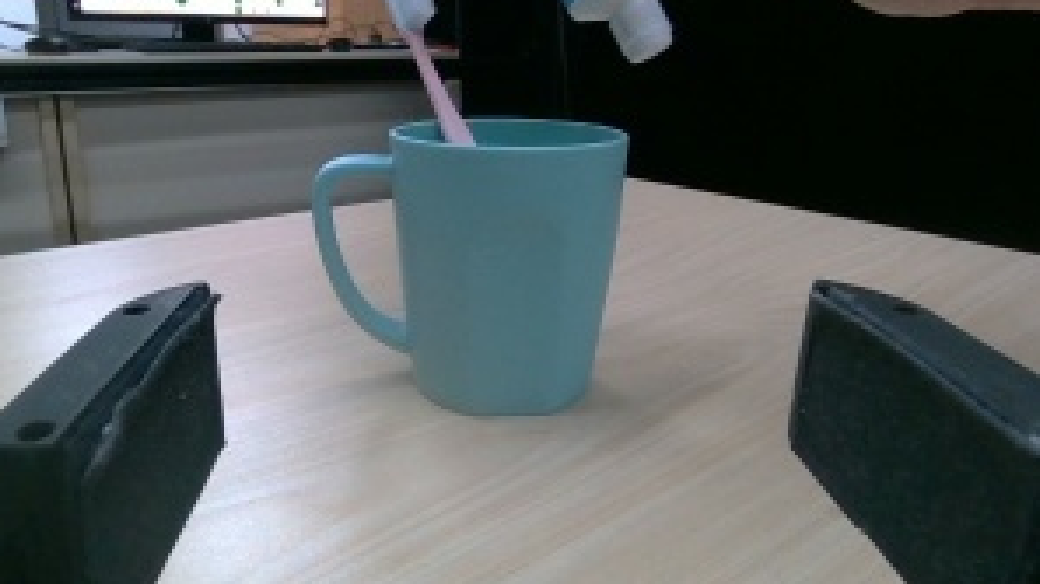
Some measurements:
[INFO] estimated width of the cup located at x=509, y=197: 10.8 centimeters
